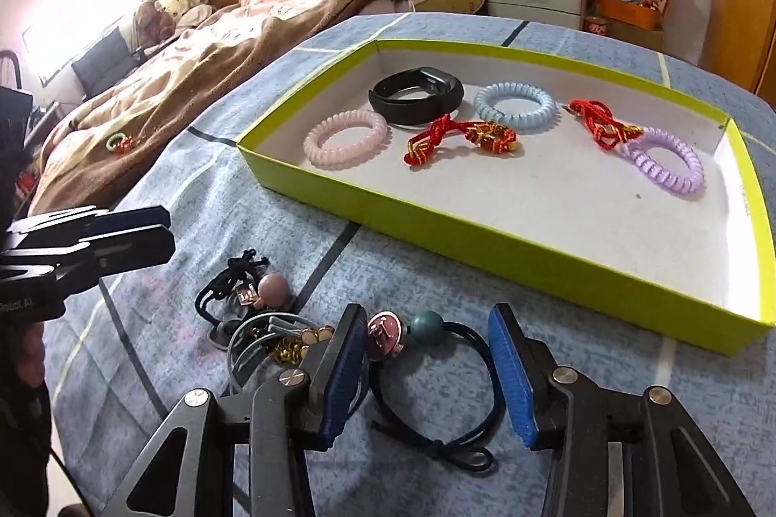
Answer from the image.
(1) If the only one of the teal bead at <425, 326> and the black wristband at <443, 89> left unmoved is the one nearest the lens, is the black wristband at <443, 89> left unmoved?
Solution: no
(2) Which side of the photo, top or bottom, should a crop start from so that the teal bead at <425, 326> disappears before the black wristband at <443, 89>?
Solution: bottom
